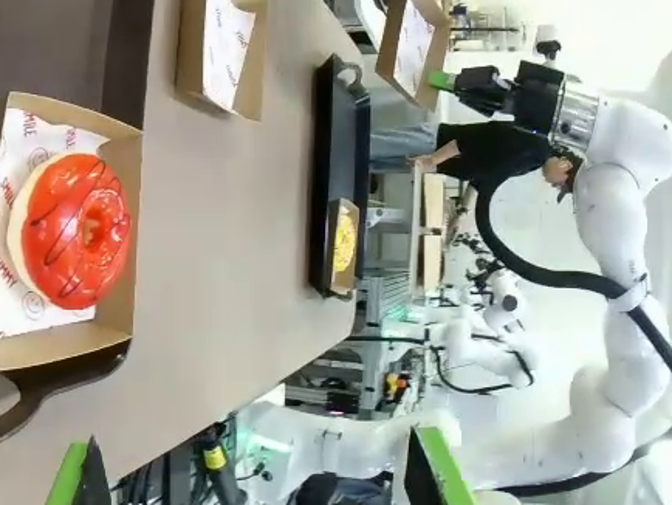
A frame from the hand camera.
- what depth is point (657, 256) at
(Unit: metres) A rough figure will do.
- 3.6 m
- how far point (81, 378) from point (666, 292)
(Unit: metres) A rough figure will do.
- 3.9 m
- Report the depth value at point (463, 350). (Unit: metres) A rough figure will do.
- 2.6 m
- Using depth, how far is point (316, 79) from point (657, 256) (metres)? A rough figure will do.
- 3.6 m
